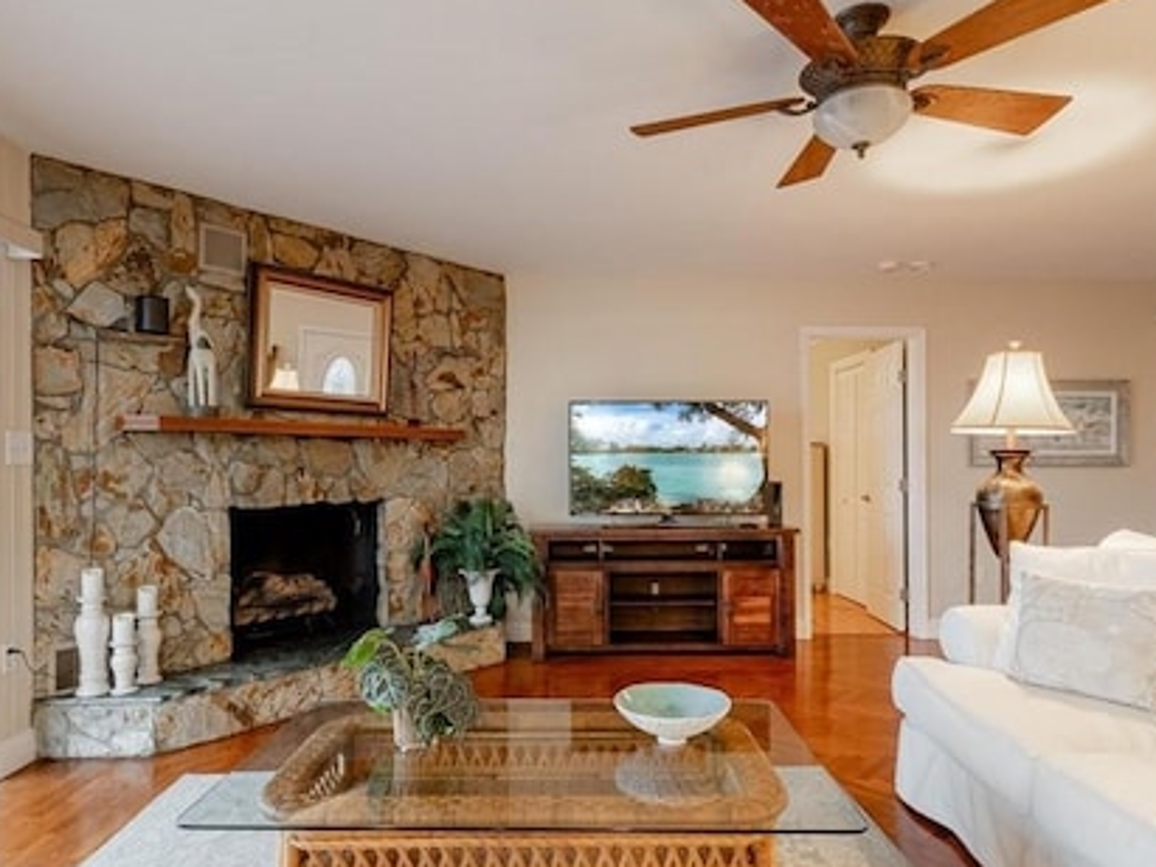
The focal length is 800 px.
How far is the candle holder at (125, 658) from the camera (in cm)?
304.5
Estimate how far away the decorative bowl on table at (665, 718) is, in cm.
208.0
